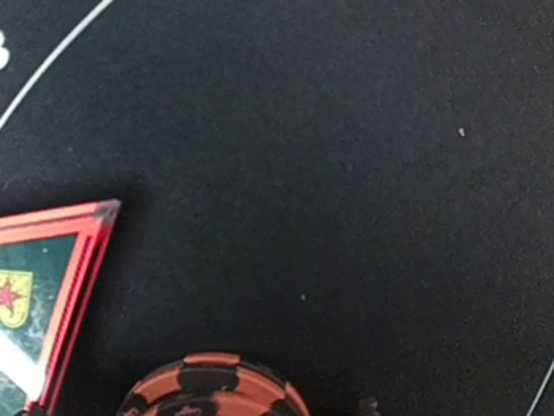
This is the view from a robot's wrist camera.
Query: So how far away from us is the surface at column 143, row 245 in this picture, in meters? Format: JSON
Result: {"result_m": 0.100}
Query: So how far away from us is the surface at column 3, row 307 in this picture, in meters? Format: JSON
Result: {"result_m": 0.097}
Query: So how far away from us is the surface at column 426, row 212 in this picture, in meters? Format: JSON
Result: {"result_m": 0.100}
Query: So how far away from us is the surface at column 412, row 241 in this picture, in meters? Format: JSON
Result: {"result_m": 0.100}
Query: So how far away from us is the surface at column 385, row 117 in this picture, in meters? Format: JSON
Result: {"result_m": 0.098}
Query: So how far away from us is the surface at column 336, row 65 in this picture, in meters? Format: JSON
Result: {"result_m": 0.098}
